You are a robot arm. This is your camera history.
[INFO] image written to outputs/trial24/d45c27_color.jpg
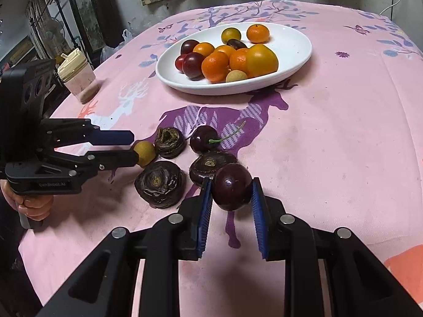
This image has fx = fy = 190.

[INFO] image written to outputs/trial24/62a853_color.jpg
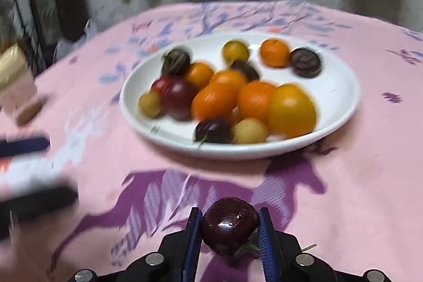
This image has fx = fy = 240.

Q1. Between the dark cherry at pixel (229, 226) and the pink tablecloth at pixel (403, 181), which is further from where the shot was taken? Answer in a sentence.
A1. Of the pink tablecloth at pixel (403, 181) and the dark cherry at pixel (229, 226), the one with the larger depth is the pink tablecloth.

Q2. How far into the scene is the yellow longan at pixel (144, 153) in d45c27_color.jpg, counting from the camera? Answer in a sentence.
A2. Relative to the camera, the yellow longan at pixel (144, 153) in d45c27_color.jpg sits at a depth of 0.186 m.

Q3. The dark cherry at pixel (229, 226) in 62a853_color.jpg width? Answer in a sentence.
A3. The estimated width of the dark cherry at pixel (229, 226) in 62a853_color.jpg is 0.025 m.

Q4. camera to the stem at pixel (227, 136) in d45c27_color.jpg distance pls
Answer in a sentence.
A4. The distance from the camera to the stem at pixel (227, 136) in d45c27_color.jpg is 0.195 m.

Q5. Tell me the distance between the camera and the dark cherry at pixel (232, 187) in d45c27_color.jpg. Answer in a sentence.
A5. The range from the camera to the dark cherry at pixel (232, 187) in d45c27_color.jpg is 0.104 m.

